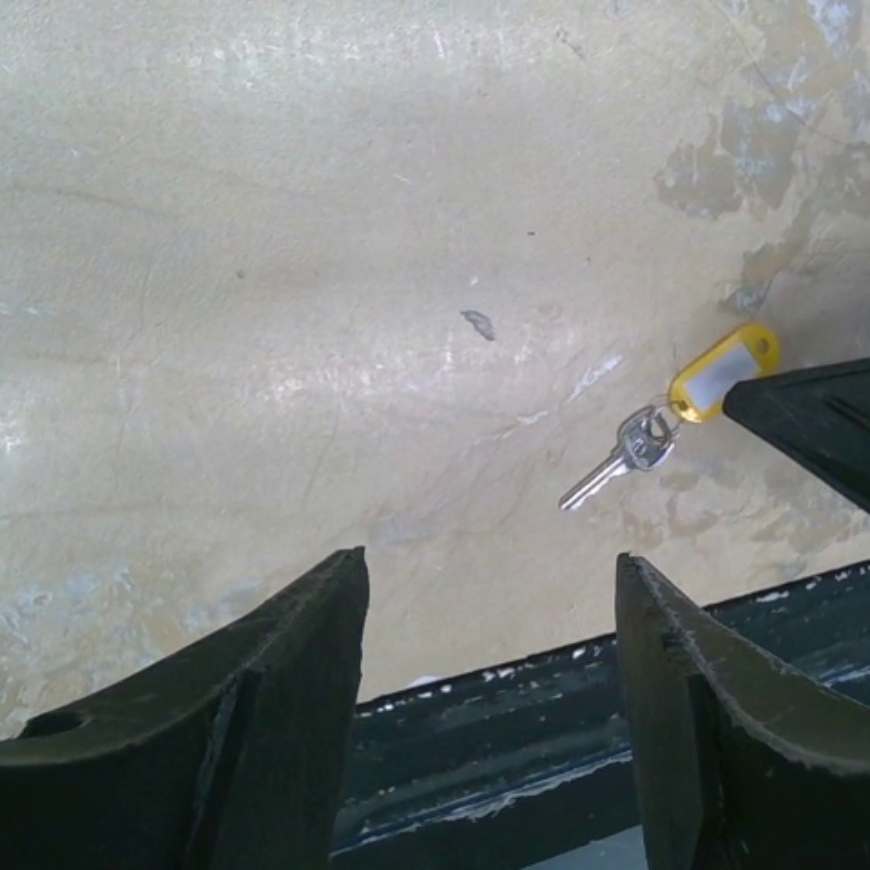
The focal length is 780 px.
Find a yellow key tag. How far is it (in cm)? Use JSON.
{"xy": [742, 357], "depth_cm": 30.9}
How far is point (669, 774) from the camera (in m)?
0.10
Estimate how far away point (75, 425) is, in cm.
22.0
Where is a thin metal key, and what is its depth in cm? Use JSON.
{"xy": [646, 434], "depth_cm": 30.5}
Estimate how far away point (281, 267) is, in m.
0.23
